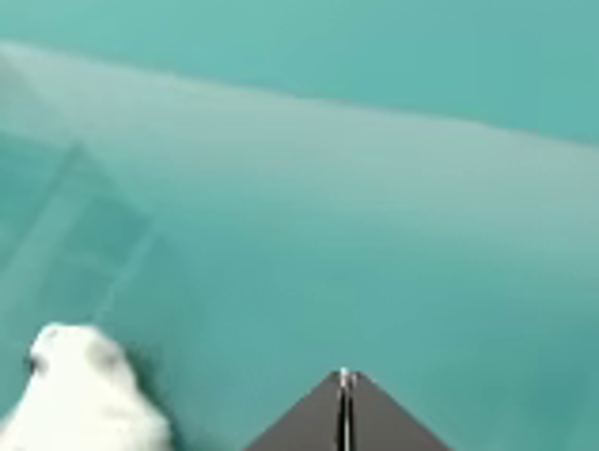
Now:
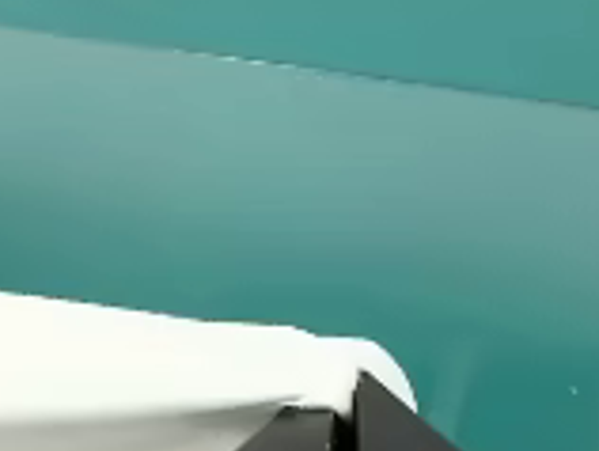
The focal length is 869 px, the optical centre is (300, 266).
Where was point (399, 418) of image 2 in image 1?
on the gripper
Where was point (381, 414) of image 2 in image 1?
on the gripper
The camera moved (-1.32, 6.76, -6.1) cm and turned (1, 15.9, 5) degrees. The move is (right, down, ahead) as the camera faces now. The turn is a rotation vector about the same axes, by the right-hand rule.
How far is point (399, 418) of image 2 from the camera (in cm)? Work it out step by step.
Match in image 1: it moves with the camera, so can't triangulate
Depth ≈ 13.9 cm
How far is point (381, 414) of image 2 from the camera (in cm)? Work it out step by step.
Match in image 1: it moves with the camera, so can't triangulate
Depth ≈ 14.4 cm
